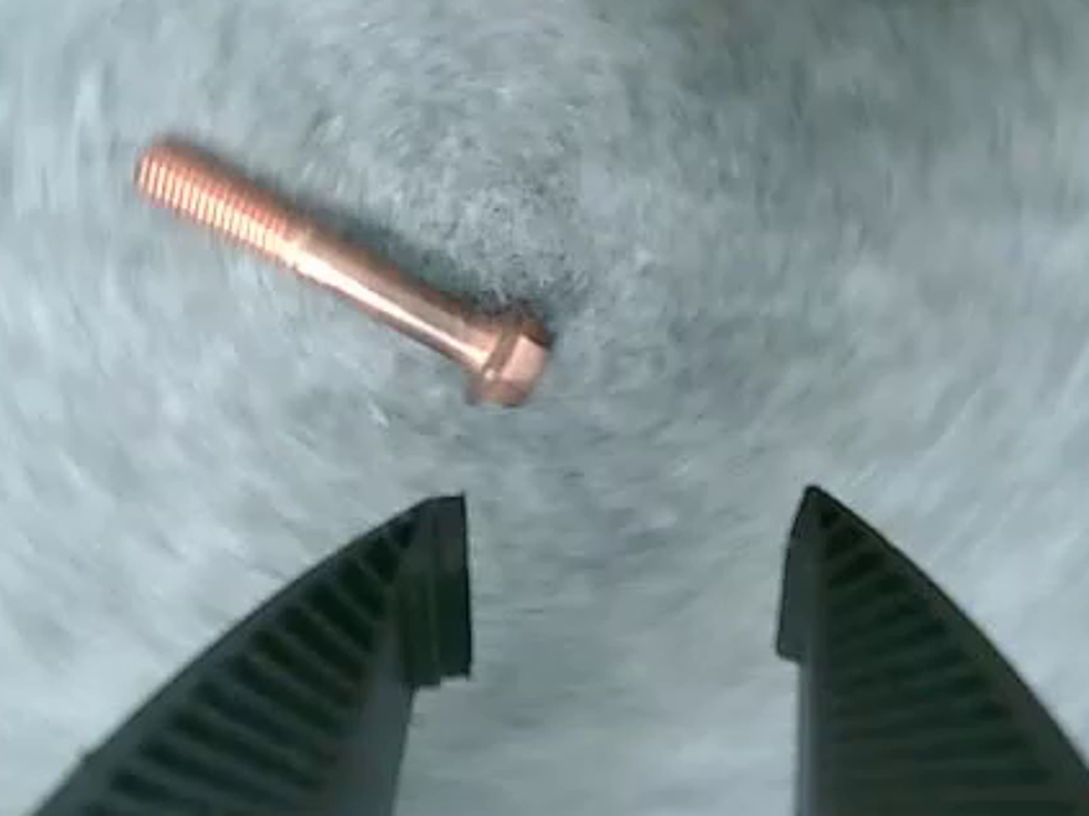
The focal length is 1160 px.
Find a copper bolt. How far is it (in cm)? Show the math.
Location: (500, 351)
Opposite edges: (138, 175), (536, 375)
Apparent size = sqrt((536 - 138)^2 + (375 - 175)^2) = 445 px
Physical size ≈ 7.7 cm
Depth = focal length * physical size / apparent size = 1160 * 7.7 / 445 = 20.1 cm
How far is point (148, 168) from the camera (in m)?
0.197
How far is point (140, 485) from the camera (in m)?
0.217
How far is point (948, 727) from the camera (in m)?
0.092
